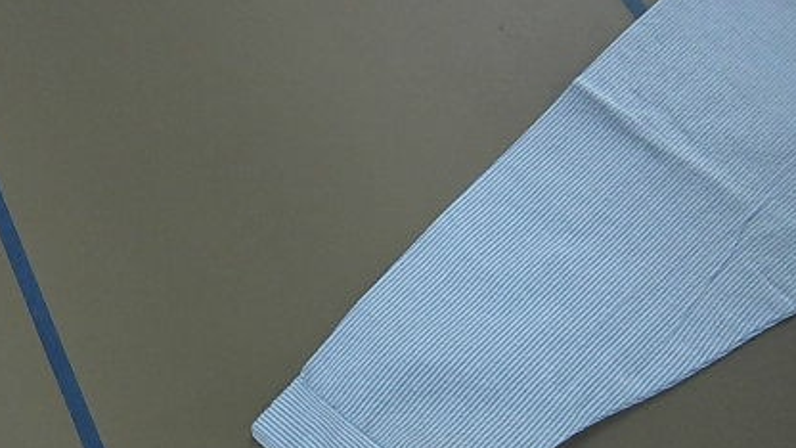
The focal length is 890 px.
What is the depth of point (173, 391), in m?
0.485
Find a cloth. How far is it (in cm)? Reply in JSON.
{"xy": [731, 159], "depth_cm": 51.1}
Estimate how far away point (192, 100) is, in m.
0.541
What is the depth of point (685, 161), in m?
0.511
